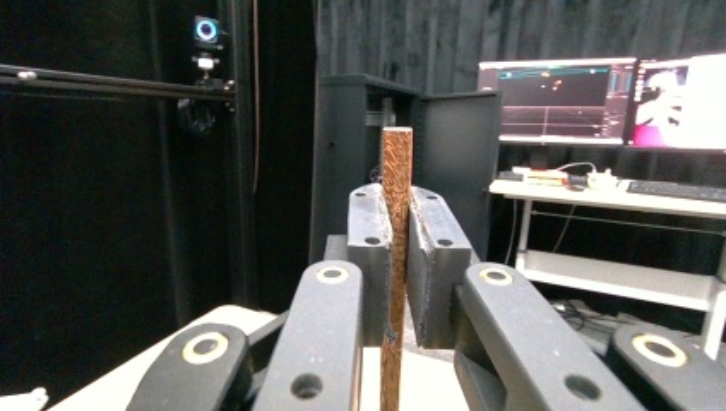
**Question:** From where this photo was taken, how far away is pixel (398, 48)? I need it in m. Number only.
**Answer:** 2.07

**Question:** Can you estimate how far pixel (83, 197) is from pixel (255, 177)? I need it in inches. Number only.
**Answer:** 23

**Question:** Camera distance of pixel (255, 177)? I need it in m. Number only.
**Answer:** 1.51

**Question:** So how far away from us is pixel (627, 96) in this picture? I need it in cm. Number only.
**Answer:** 147

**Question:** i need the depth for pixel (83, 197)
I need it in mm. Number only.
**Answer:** 1050

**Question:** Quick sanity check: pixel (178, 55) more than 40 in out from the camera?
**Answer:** Yes

